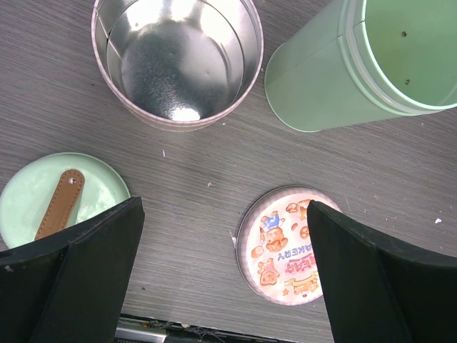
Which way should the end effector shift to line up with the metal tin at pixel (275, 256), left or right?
Right
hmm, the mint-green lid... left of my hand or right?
Left
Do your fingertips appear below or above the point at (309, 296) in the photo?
Above
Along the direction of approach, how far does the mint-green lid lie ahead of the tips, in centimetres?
About 5.3 cm
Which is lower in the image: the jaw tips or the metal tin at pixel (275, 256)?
The metal tin at pixel (275, 256)
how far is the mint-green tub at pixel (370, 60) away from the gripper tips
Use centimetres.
About 11.8 cm
